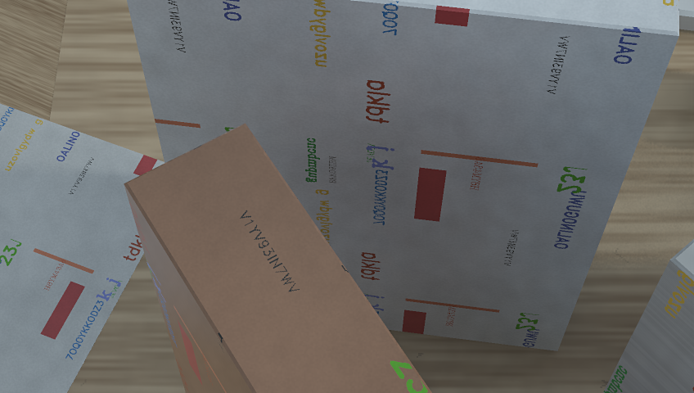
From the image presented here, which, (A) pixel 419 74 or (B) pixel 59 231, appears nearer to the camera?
(A) pixel 419 74

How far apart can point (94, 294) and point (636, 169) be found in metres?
0.247

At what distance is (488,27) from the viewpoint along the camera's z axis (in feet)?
1.096

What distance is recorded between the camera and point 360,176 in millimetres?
410

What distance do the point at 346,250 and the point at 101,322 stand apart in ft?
0.401

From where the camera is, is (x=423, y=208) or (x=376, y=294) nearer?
(x=423, y=208)

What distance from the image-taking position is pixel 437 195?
1.358ft

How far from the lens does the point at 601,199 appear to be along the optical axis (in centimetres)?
40.2

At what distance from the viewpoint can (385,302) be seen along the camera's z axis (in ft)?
1.611

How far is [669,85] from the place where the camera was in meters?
0.579

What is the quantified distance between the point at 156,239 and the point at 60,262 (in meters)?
0.228

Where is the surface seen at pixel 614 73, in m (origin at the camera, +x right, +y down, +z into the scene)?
(0.075, -0.035, 0.344)

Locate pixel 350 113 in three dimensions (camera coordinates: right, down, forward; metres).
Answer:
(0.001, -0.026, 0.379)

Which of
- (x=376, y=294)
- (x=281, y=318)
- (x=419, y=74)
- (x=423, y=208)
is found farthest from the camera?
(x=376, y=294)

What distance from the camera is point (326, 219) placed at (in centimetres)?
43.9

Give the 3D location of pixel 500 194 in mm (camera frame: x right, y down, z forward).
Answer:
(51, -1, 408)

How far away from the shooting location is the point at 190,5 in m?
0.343

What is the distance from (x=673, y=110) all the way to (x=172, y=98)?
0.279 meters

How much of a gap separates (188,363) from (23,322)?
0.151 m

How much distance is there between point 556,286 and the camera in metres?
0.460

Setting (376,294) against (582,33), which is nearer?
(582,33)

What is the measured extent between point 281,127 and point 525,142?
0.077 meters

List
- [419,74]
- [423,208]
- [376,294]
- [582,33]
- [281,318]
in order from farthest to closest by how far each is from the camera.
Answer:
[376,294], [423,208], [419,74], [582,33], [281,318]
